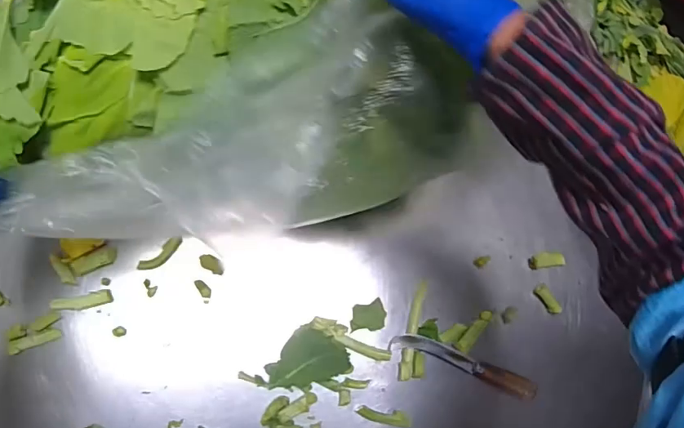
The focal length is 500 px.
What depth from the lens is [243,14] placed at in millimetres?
352

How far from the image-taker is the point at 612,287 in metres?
0.31

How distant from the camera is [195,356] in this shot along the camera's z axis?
0.54 meters

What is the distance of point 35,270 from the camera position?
1.681 feet

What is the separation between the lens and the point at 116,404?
0.50m

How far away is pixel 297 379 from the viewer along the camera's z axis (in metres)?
0.55

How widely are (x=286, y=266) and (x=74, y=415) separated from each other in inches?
12.27

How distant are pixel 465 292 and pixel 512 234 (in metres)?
0.11

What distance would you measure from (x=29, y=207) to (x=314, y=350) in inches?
13.58

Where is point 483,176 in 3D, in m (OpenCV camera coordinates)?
(0.206, -0.053, 0.711)

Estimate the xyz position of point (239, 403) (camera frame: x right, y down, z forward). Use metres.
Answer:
(-0.112, 0.217, 0.537)

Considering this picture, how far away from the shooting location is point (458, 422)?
0.57m

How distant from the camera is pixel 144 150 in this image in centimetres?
30.5

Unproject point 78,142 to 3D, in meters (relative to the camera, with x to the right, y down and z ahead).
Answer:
(-0.200, -0.055, 0.343)

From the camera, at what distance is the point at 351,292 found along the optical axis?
60.1 centimetres

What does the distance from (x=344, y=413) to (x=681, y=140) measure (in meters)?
0.84

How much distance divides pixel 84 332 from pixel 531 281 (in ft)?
1.86
